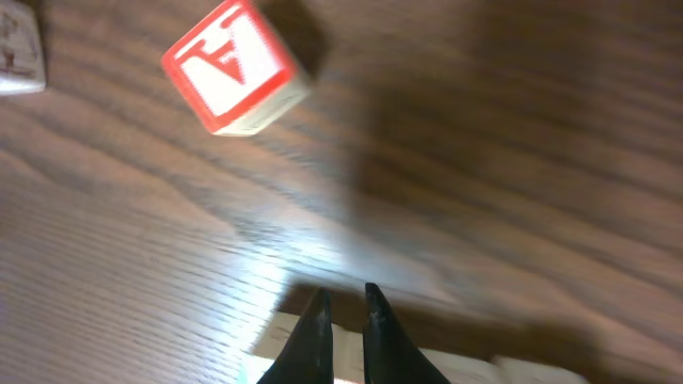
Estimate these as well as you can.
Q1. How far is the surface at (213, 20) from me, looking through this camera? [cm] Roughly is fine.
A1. 10cm

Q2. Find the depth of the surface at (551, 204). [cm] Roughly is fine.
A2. 12cm

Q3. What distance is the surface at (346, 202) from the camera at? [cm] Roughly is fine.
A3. 13cm

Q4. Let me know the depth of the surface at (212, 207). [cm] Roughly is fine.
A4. 14cm

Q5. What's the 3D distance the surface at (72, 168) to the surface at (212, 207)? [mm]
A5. 62mm

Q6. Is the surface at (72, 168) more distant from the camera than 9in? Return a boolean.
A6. False

